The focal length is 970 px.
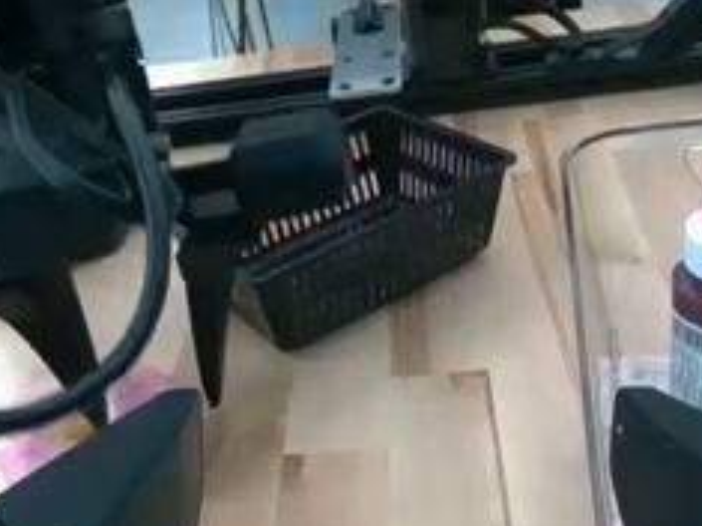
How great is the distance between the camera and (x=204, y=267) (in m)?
0.35

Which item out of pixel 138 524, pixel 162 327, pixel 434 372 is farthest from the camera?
pixel 162 327

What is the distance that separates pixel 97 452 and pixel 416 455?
310 mm

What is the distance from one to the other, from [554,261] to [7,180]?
11.37 inches

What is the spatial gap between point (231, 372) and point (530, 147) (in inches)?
9.97

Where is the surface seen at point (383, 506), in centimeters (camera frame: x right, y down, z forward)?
(1.2, 9.2, 36.7)

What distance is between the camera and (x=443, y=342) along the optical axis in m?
0.45

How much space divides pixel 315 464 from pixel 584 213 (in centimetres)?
22.1

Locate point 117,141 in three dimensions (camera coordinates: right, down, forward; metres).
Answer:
(-0.074, -0.038, 0.305)

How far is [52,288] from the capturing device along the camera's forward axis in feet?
1.19

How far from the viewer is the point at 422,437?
1.300ft

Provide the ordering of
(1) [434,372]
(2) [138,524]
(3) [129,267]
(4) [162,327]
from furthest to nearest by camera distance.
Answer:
(3) [129,267], (4) [162,327], (1) [434,372], (2) [138,524]

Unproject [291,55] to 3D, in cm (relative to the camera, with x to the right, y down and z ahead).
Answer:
(-4.9, -16.7, 77.8)

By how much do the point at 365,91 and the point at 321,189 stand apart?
336 mm

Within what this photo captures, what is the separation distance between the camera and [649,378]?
0.41 meters

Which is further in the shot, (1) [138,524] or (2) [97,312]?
(2) [97,312]

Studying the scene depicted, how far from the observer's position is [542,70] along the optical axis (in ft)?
2.12

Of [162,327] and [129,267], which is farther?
[129,267]

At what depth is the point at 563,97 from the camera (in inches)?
25.68

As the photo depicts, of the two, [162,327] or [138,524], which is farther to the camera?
[162,327]

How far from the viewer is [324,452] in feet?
1.30

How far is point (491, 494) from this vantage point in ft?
1.20

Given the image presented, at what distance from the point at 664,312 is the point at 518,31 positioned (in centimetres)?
29.8
